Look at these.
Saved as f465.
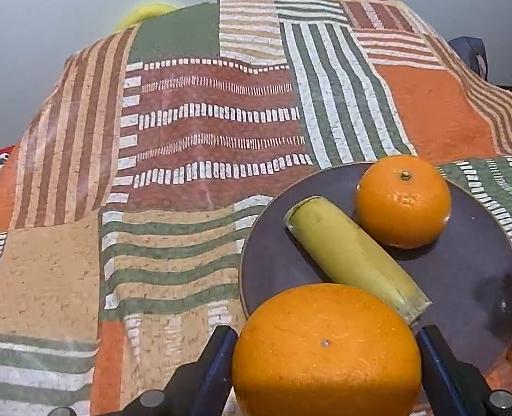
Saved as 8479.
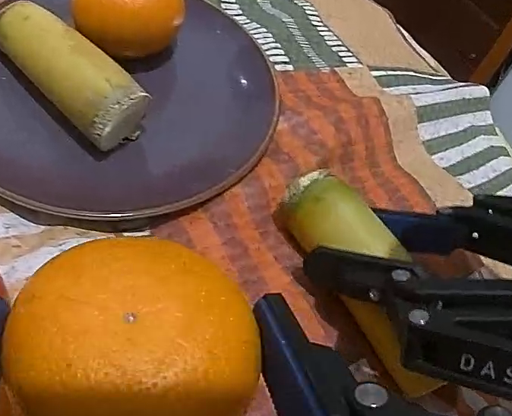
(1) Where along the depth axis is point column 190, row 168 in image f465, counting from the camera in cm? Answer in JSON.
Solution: {"answer_cm": 30.5}
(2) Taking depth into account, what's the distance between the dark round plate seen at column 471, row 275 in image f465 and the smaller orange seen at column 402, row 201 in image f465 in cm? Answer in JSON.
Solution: {"answer_cm": 7.6}
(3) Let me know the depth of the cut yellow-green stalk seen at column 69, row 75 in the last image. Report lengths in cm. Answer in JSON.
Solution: {"answer_cm": 20.6}
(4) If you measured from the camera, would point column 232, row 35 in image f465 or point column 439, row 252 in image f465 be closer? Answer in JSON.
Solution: {"answer": "point column 439, row 252 in image f465"}
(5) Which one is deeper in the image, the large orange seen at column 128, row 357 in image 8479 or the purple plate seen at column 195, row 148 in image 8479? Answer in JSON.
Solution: {"answer": "purple plate"}
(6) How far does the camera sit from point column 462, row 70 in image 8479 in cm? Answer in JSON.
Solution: {"answer_cm": 187.9}
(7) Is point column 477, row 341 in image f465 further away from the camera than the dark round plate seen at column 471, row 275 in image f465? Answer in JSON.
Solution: {"answer": false}
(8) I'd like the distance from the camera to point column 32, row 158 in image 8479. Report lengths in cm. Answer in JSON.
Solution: {"answer_cm": 20.3}
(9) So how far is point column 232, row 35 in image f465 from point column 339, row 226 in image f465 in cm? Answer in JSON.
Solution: {"answer_cm": 31.9}
